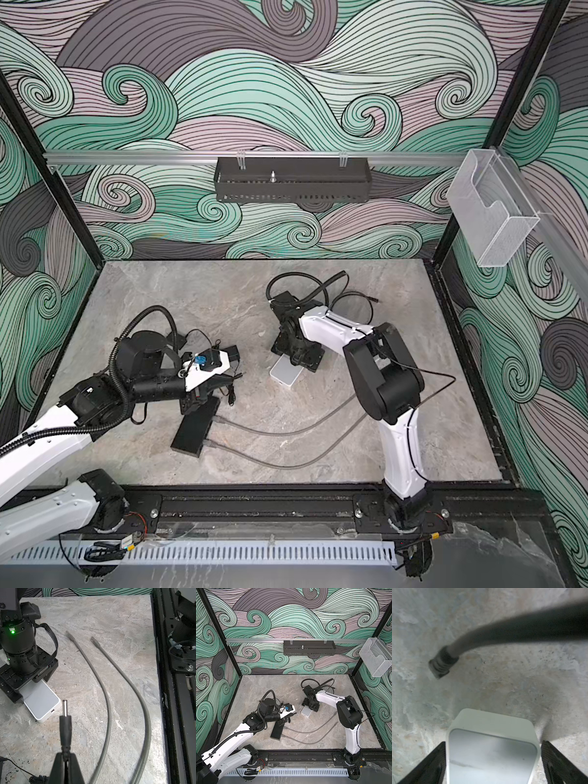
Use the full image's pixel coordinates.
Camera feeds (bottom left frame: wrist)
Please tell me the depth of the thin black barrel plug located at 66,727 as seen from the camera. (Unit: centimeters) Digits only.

8.7

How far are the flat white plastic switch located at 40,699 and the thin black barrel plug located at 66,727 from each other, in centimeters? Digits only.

24.1

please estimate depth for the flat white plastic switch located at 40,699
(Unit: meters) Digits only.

0.302

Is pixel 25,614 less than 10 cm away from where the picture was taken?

no

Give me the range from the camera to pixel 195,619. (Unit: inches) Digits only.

13.1

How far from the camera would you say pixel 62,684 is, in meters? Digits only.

0.368

